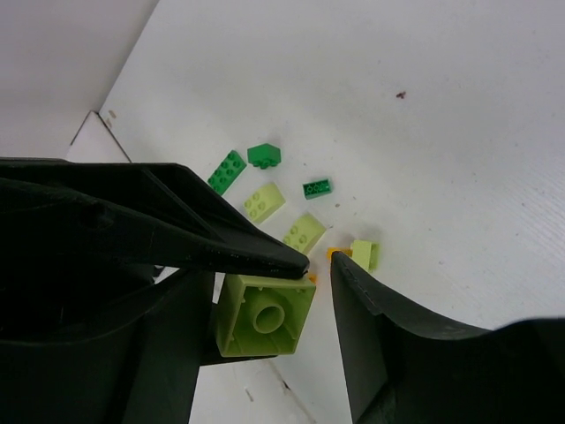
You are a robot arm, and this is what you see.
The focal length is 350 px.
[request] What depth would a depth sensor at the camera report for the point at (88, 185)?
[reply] 12.6 cm
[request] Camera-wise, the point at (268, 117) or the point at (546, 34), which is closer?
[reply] The point at (546, 34)
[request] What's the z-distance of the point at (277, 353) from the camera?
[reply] 14.1 cm
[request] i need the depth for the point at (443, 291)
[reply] 34.5 cm
